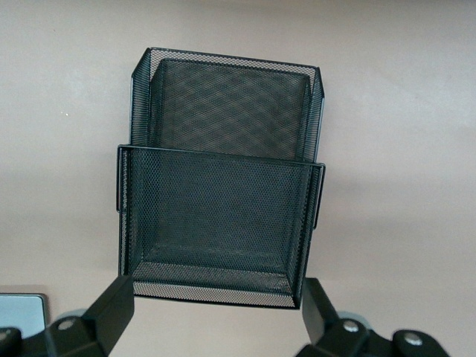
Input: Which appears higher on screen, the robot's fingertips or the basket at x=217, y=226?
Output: the basket at x=217, y=226
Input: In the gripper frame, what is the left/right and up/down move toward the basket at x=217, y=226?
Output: 2.6 centimeters to the left / 6.3 centimeters down
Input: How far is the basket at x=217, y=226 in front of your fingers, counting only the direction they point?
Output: ~34.3 centimeters
